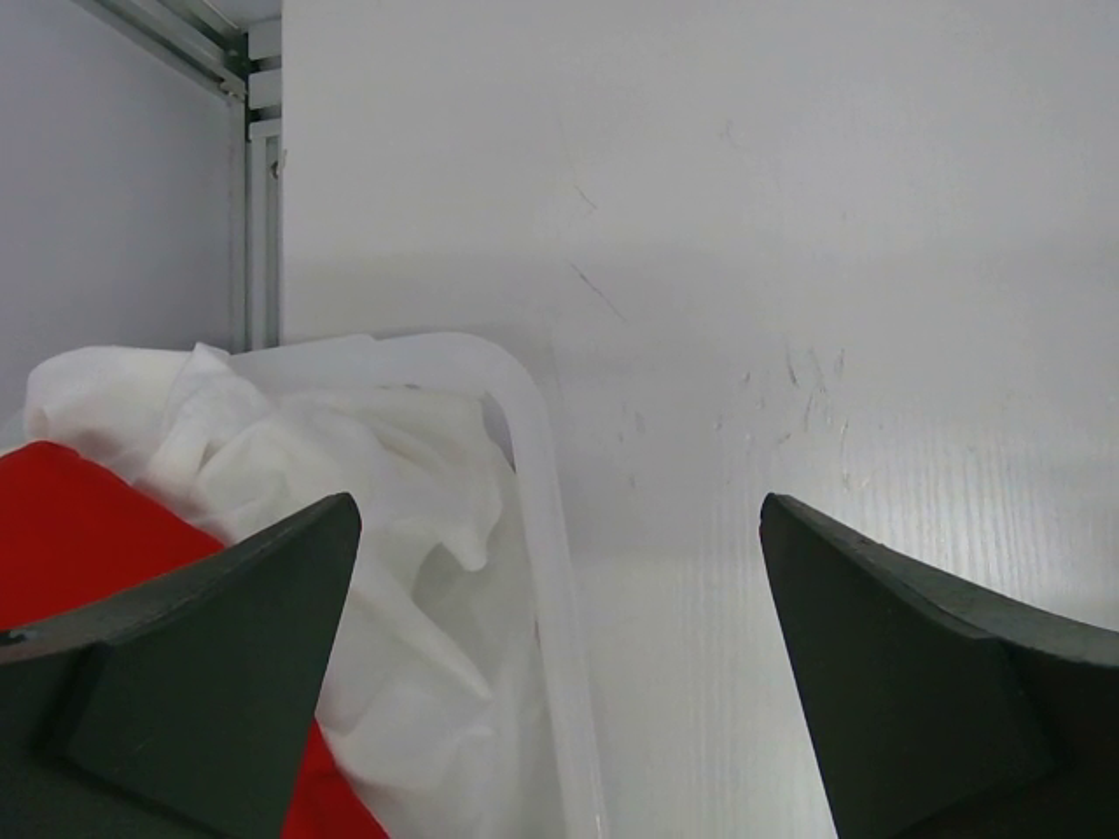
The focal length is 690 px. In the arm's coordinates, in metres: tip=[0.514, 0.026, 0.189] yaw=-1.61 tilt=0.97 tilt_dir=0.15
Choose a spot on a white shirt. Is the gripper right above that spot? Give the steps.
White shirt: pixel (350, 472)
Where the gripper would land: (662, 487)
Error right in the picture ≈ -0.085 m
Error up in the picture ≈ 0.007 m
Picture right, in the arm's axes = (cos(yaw), sin(yaw)) = (cos(-1.61), sin(-1.61)) = (-0.039, -0.999)
Picture up, in the arm's axes = (-sin(yaw), cos(yaw)) = (0.999, -0.039)
Move = error right * picture right + error up * picture up = -0.085 * (-0.039, -0.999) + 0.007 * (0.999, -0.039) = (0.010, 0.085) m
Goal = tip + move = (0.514, 0.026) + (0.010, 0.085) = (0.524, 0.111) m
Length of the move = sqrt(0.010^2 + 0.085^2) = 0.086 m
Lined up (within 0.02 m)? 0.086 >= 0.02, so no
